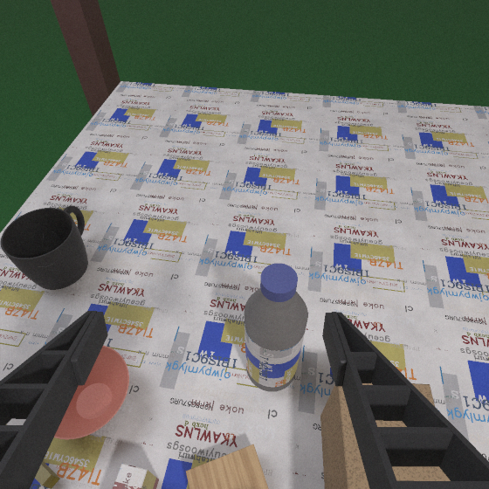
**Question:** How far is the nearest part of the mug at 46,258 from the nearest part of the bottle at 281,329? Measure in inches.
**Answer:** 10.1

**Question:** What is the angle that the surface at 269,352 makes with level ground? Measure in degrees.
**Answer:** 90

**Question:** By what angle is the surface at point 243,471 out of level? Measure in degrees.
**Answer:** 0

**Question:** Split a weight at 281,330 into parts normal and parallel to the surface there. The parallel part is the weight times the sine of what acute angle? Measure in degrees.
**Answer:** 66

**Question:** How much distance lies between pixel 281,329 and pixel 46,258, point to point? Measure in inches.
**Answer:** 12.3

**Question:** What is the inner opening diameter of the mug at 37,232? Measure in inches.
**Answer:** 3.4

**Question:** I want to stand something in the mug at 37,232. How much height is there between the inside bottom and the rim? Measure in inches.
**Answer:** 2.9

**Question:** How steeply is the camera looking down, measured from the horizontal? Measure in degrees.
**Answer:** 50

